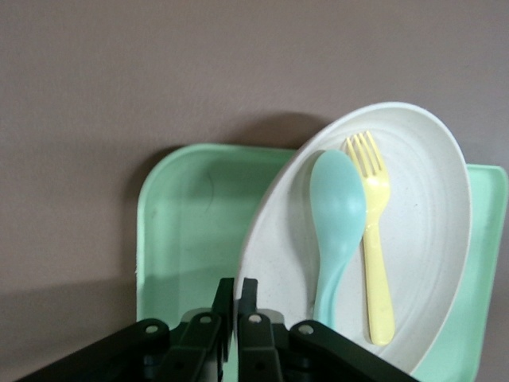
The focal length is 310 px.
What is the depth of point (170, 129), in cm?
15.4
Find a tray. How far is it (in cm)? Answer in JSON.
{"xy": [200, 196], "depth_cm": 16.4}
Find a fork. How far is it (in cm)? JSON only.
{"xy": [363, 151], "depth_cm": 19.6}
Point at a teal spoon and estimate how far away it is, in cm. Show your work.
Position in the image: (336, 191)
Opposite edges: (317, 239), (361, 237)
Span in the image = √((361 - 317)² + (239 - 237)²) = 44 px
Real span ≈ 2.7 cm
Depth = focal length × real span / span in the image = 310 × 2.7 / 44 = 19.0 cm
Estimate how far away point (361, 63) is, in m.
0.208
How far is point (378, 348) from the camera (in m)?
0.236
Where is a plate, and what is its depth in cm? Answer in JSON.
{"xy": [425, 222], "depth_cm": 23.4}
